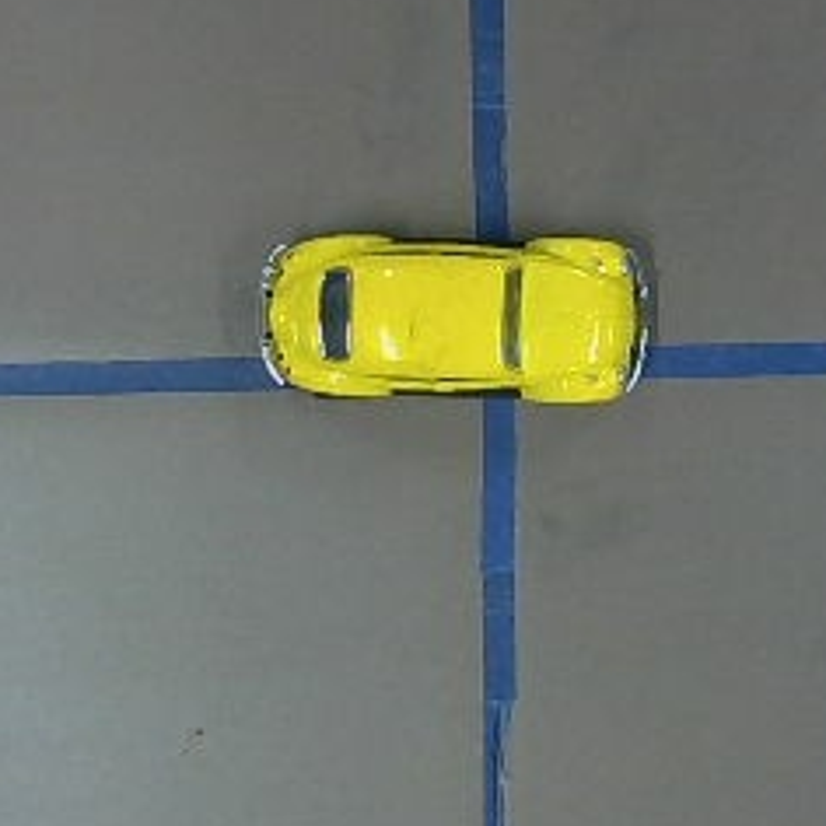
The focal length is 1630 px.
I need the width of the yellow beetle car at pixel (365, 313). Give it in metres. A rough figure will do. 0.04
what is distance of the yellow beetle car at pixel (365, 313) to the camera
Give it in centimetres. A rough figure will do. 46
